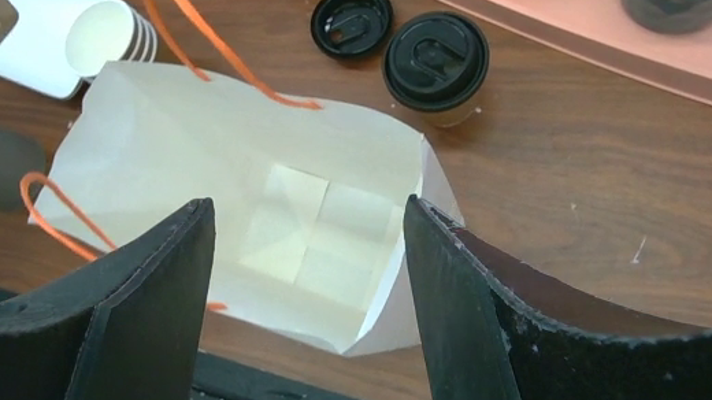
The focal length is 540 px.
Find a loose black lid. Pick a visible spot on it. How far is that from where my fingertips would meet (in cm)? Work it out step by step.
Where the fingertips would meet: at (307, 209), depth ≈ 14.9 cm
Loose black lid: at (349, 21), depth ≈ 59.0 cm
Ahead = object depth − fingertip depth = 59.0 − 14.9 = 44.1 cm
Right of the fingertips ≈ 4.3 cm
Down from the fingertips ≈ -15.2 cm
Total distance = √(ahead² + right² + down²) = √(44.1² + 4.3² + (-15.2)²) = 46.8 cm
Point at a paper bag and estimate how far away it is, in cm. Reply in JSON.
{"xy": [262, 218], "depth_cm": 56.7}
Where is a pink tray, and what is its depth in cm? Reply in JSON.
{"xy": [575, 14], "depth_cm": 49.8}
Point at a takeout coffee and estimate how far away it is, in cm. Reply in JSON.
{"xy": [436, 63], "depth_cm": 44.0}
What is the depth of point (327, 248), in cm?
53.5
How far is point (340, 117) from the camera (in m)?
0.289
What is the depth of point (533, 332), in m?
0.063
